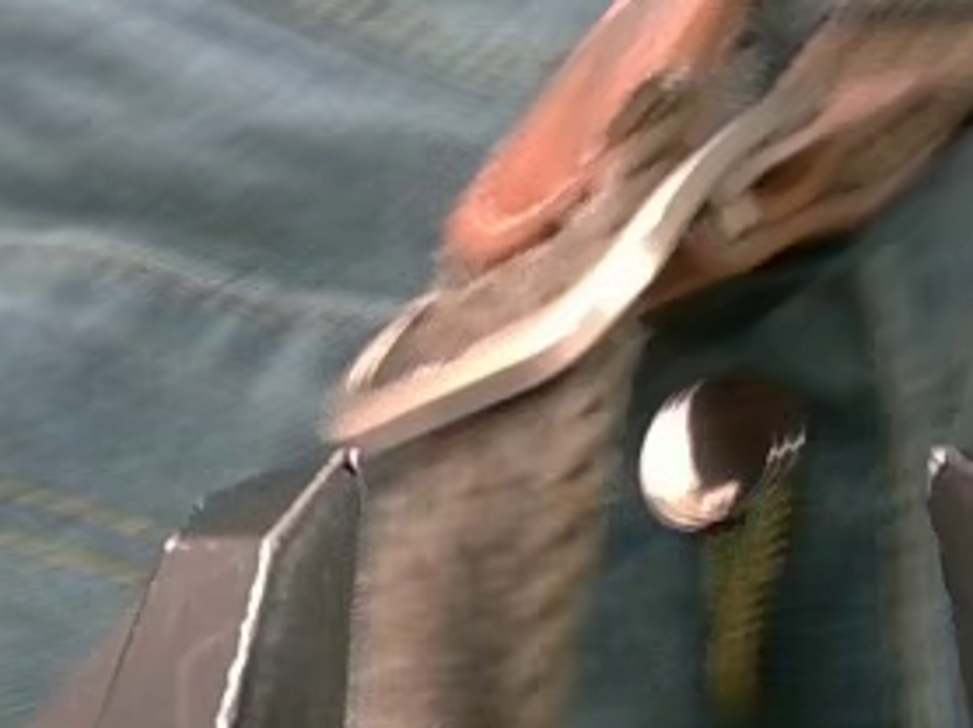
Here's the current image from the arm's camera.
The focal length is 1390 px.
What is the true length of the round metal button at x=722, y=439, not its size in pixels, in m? about 0.021 m
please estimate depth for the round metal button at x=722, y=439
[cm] about 15.4 cm
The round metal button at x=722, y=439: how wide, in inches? about 0.6 in
